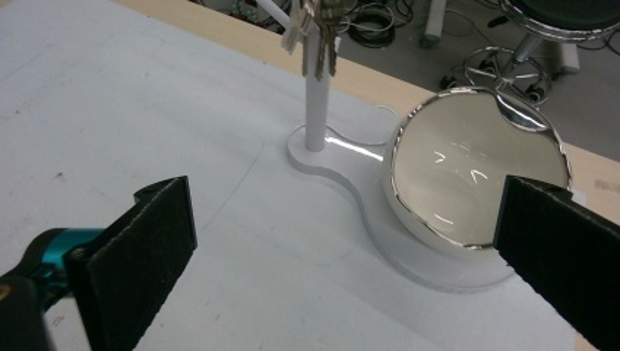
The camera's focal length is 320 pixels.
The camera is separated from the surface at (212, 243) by 29.4 centimeters.
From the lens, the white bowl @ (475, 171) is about 29.5 centimeters away.
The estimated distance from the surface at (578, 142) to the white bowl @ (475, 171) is 128.8 centimeters.
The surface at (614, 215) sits 34.6 centimeters from the camera.
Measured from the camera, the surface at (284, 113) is 37.6 centimeters away.
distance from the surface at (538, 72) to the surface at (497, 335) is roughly 135.3 centimeters
